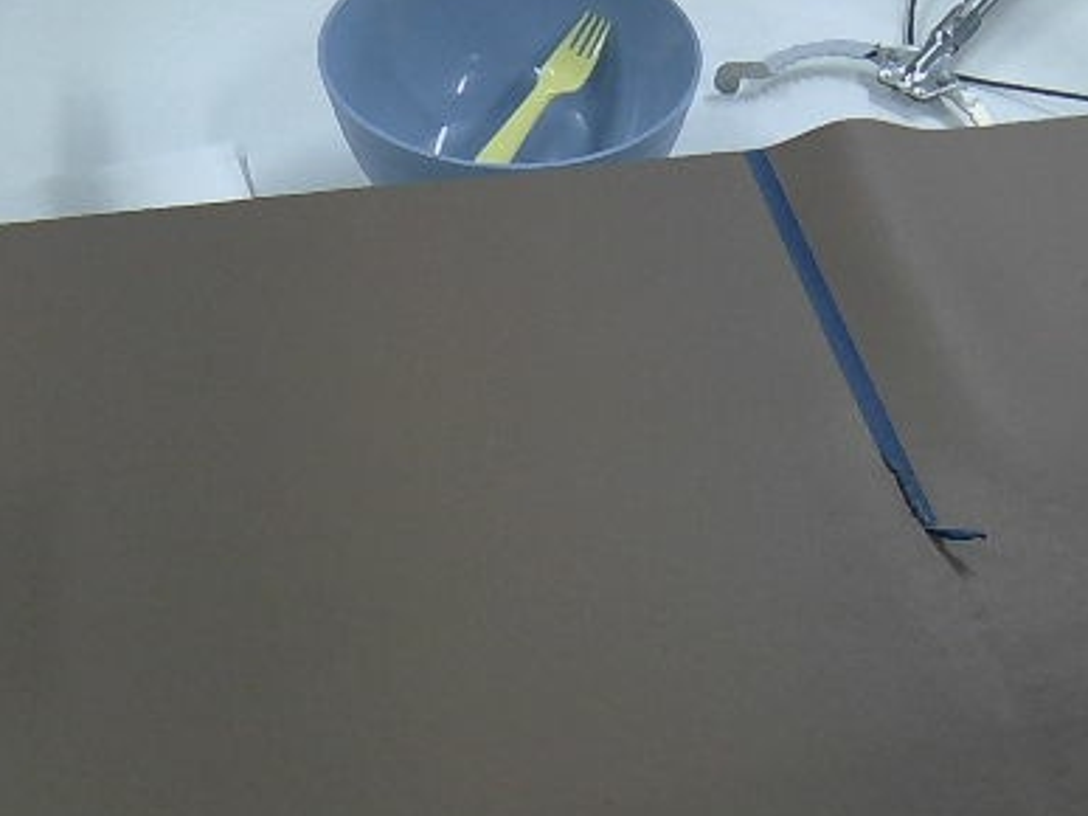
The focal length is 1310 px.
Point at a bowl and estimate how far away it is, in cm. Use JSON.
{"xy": [437, 43], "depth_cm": 72.5}
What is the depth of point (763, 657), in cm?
45.8
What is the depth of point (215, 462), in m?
0.497
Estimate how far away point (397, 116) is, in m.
0.709
